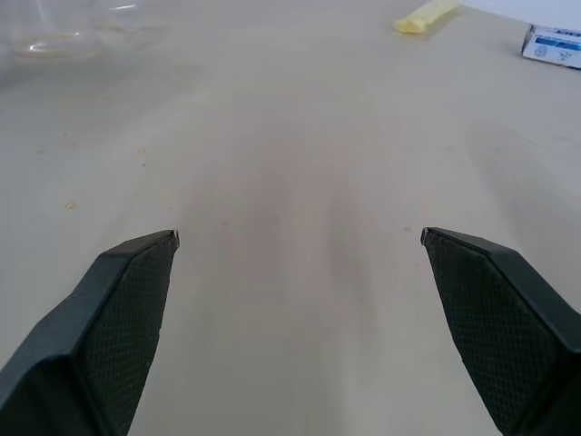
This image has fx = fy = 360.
<question>Given the point at <342, 316> and the point at <117, 369>, return the one closer to the camera. Answer in a sentence.</question>
<answer>It's the point at <117, 369>.</answer>
<question>distance camera the point at <436, 258>
Tell me briefly.</question>
<answer>Roughly 0.096 m from the viewpoint.</answer>
<question>Estimate the distance that separates the point at <117, 369> and the point at <436, 258>. Tell me briefly.</question>
<answer>~0.080 m</answer>
<question>Pick the farther one: the point at <503, 272> or the point at <360, 401>. Answer in a sentence.</question>
<answer>The farther one is the point at <360, 401>.</answer>
<question>The point at <315, 364> is how far from the camera? Answer in a sentence.</question>
<answer>I'd say 0.152 m.</answer>
<question>How far is the point at <323, 262> from me, looking through this camera? Answer in a sentence.</question>
<answer>The point at <323, 262> sits about 0.194 m away.</answer>
